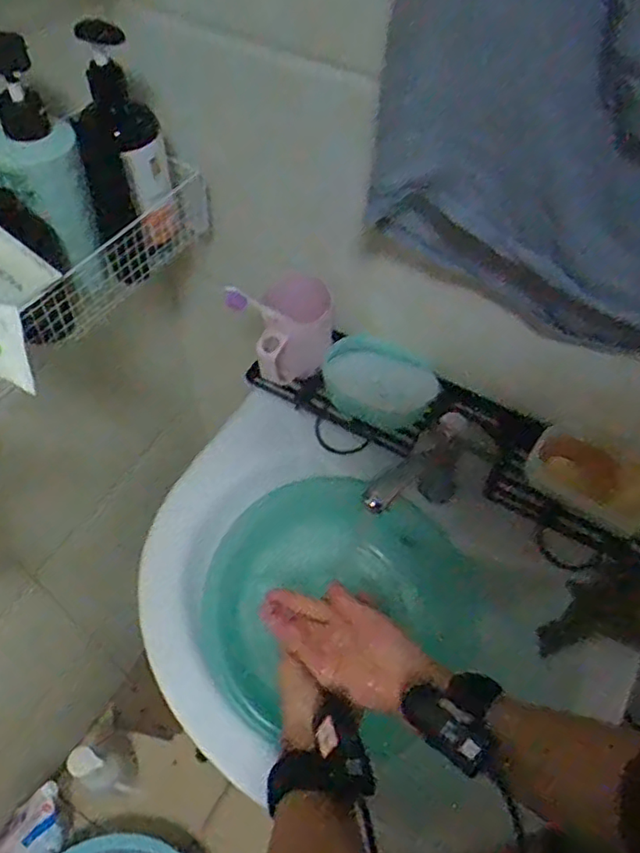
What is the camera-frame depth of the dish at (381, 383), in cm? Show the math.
Opposite edges: (325, 360), (434, 401)
Actual size across the line of sight: about 12.8 cm
Size in the image = sqrt((434 - 325)^2 + (401 - 360)^2) = 116 px
Focal length: about 620 px
Distance from the camera = focal length * actual size / size in the image = 620 * 12.8 / 116 = 68.4 cm
